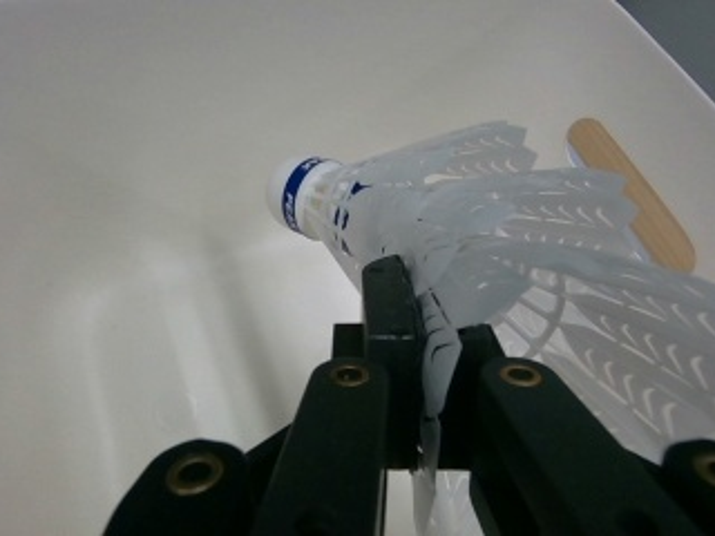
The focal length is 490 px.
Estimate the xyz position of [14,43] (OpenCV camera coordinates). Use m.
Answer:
(-0.099, -0.065, 0.141)

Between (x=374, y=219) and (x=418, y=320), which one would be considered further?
(x=374, y=219)

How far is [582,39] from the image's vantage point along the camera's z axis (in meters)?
0.200

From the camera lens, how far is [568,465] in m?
0.054

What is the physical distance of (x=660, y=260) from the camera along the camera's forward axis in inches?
7.79

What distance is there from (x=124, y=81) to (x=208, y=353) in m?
0.126

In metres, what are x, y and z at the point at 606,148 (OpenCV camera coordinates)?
(0.108, -0.052, 0.208)

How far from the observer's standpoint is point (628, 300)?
11.7cm

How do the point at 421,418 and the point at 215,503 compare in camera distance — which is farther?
the point at 421,418

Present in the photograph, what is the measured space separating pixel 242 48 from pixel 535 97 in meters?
0.137

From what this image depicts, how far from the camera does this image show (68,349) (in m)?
0.219

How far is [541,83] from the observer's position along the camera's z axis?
22.2cm

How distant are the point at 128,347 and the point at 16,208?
0.080 meters

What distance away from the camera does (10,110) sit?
15.5 cm

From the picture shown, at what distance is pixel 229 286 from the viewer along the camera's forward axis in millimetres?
253

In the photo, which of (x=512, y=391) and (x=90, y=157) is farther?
(x=90, y=157)

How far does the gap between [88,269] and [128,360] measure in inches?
1.82

